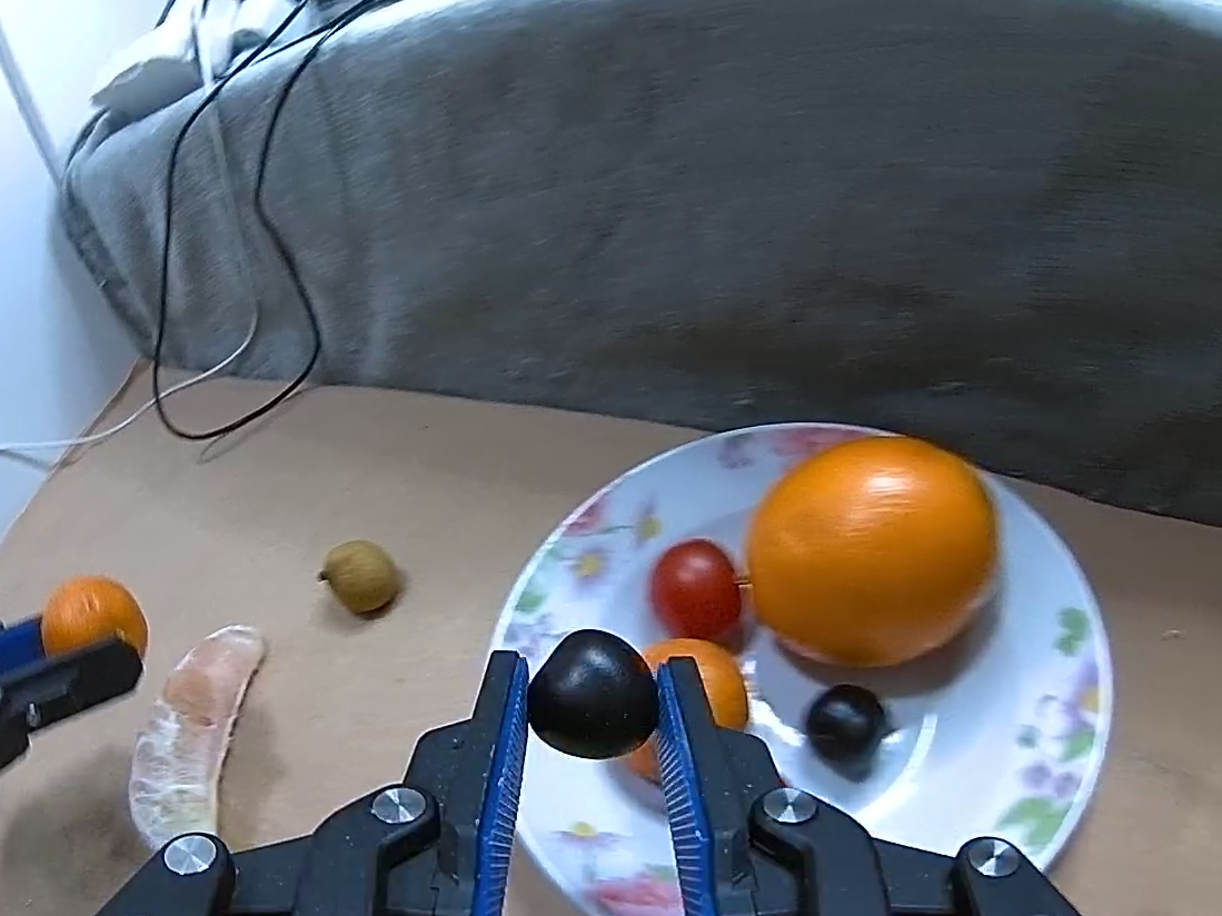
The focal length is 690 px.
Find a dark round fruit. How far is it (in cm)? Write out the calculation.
Pixel: (592, 693)
Opposite edges: (544, 662), (648, 738)
Size in the image = √((648 − 544)² + (738 − 662)²) = 129 px
True size ≈ 2.3 cm
Distance from the camera = focal length × true size / size in the image = 690 × 2.3 / 129 = 12.3 cm
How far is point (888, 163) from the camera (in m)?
0.169
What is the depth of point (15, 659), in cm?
16.2
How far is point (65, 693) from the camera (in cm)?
14.1
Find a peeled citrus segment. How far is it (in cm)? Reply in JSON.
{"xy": [191, 732], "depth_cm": 22.0}
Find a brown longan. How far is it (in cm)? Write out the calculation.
Pixel: (360, 577)
Opposite edges: (337, 545), (389, 611)
Size in the image = √((389 − 337)² + (611 − 545)²) = 84 px
True size ≈ 3.2 cm
Distance from the camera = focal length × true size / size in the image = 690 × 3.2 / 84 = 26.3 cm
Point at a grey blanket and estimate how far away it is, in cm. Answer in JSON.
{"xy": [803, 190], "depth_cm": 18.8}
